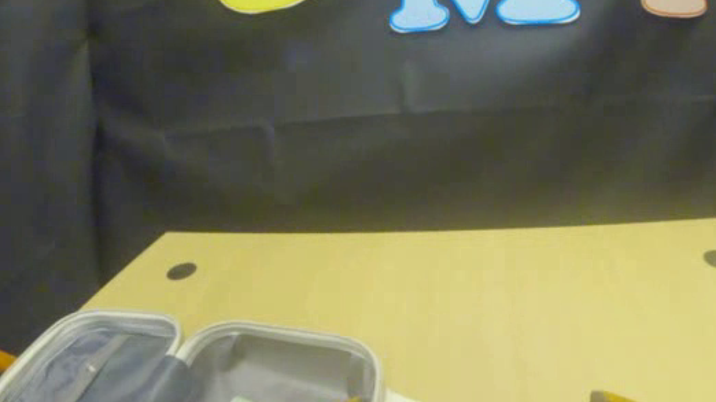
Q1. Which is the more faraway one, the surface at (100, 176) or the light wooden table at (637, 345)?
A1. The surface at (100, 176)

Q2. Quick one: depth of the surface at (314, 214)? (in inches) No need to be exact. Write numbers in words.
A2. Thirty-two inches

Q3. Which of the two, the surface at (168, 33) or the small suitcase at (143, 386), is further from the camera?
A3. The surface at (168, 33)

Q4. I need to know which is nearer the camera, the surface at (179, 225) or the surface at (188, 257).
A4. The surface at (188, 257)

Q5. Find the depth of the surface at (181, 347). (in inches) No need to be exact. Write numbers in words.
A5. Fifteen inches

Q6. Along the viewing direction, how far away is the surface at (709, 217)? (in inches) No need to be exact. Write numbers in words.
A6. Twenty-four inches

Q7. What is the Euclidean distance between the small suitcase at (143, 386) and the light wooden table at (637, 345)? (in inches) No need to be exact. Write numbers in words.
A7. Nineteen inches

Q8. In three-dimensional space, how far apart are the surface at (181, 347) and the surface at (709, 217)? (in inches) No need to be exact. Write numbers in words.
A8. Thirty-four inches

